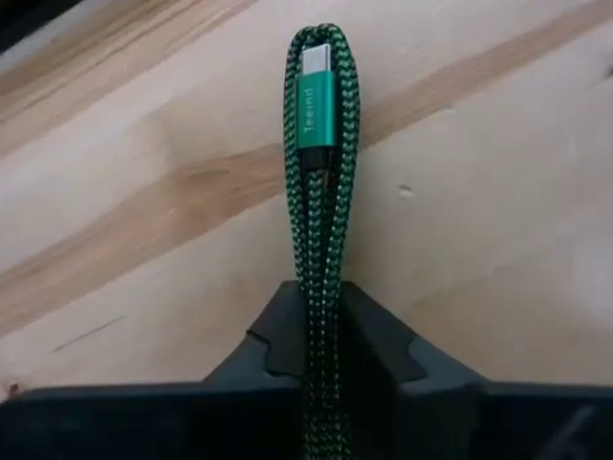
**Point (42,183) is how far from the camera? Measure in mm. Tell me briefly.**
Point (42,183) appears at a camera distance of 130 millimetres.

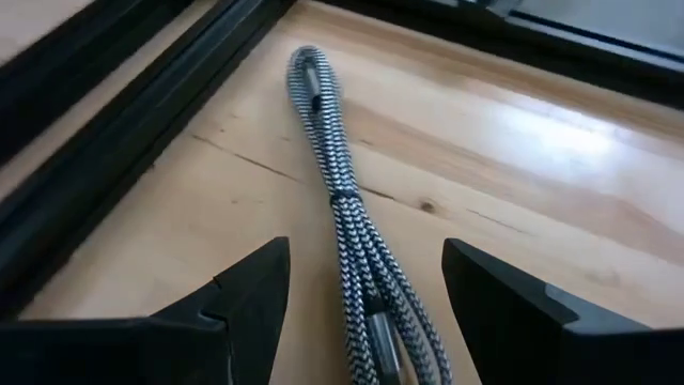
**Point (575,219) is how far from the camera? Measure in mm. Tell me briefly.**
Point (575,219) appears at a camera distance of 151 millimetres.

